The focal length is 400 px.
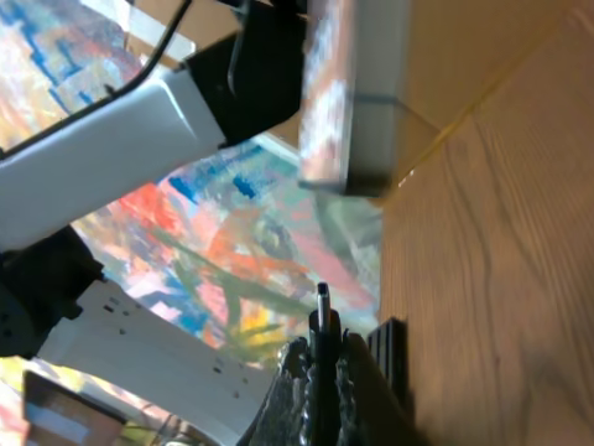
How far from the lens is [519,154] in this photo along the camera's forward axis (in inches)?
20.28

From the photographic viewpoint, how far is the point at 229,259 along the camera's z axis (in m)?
1.127

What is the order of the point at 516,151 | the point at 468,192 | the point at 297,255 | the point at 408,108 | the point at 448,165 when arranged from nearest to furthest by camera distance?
the point at 516,151
the point at 468,192
the point at 448,165
the point at 408,108
the point at 297,255

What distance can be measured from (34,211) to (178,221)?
0.822m

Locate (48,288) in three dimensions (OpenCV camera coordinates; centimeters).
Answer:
(-18.2, 4.8, 30.3)

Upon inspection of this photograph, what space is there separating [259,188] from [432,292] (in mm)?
530

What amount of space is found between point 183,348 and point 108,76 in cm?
70.4

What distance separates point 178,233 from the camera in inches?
43.36

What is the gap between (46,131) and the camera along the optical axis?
254 millimetres

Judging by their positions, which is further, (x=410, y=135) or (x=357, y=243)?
(x=357, y=243)

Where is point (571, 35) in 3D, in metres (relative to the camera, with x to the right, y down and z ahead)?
(0.389, -0.266, 0.545)

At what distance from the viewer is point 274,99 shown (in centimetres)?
22.6

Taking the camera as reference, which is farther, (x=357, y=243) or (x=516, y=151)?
(x=357, y=243)

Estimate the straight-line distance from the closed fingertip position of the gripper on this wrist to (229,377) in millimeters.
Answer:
286

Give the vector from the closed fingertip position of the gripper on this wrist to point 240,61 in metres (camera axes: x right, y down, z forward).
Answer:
(-0.034, -0.121, 0.121)

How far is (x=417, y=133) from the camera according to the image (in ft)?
2.526

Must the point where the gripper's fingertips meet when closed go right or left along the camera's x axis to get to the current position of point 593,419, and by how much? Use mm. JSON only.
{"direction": "right", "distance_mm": 207}

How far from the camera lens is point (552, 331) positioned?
339mm

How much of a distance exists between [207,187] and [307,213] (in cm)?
25.1

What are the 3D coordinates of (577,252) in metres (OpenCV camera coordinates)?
(0.260, 0.027, 0.357)

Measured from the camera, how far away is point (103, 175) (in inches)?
9.90

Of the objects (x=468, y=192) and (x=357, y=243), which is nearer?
(x=468, y=192)

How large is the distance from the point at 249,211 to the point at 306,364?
0.934 meters

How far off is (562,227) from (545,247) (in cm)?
2.5

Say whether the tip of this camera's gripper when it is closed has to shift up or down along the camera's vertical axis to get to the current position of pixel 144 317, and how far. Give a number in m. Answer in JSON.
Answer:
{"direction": "down", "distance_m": 0.046}

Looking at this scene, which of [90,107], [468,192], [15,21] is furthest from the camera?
[15,21]

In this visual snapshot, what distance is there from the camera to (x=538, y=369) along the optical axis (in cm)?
33.3
